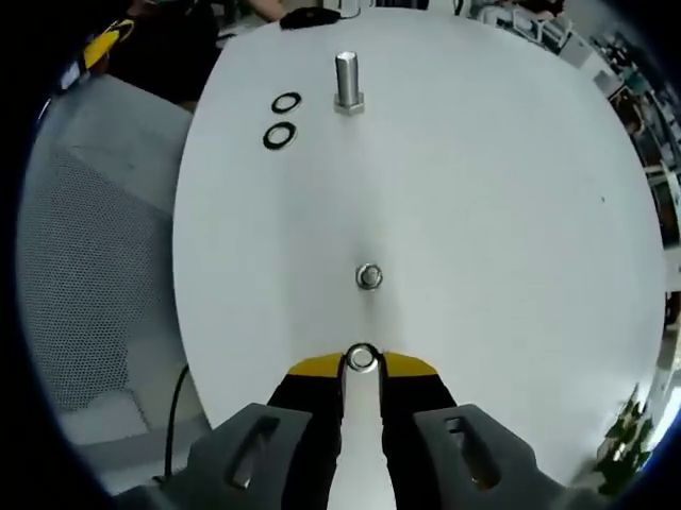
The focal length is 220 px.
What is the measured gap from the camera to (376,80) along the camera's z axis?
206 mm

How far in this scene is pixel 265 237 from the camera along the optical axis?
0.185 m

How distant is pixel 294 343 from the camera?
173mm

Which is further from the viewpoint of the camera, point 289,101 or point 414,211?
point 289,101

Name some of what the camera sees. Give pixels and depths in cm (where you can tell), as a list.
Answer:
- small metal washer (362, 358)
- threaded stud (369, 277): 17.6 cm
- white table (511, 213): 18.1 cm
- mesh chair (85, 266)

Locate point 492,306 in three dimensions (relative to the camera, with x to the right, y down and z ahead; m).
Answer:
(0.126, 0.046, 0.171)

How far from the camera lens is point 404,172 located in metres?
0.188

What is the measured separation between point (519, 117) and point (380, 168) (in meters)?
0.234

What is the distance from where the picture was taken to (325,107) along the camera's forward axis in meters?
0.201

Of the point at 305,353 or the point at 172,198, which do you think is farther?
the point at 172,198

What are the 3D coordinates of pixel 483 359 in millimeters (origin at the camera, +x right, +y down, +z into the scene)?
(121, 96, 165)

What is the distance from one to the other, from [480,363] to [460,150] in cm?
20.8

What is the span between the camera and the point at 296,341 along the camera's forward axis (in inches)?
6.83

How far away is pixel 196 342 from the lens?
176 mm

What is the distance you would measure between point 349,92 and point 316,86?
0.076 m

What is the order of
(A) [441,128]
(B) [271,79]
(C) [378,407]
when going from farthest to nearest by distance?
(B) [271,79], (A) [441,128], (C) [378,407]

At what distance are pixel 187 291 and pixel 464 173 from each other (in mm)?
299

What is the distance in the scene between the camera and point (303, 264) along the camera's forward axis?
18.1 cm
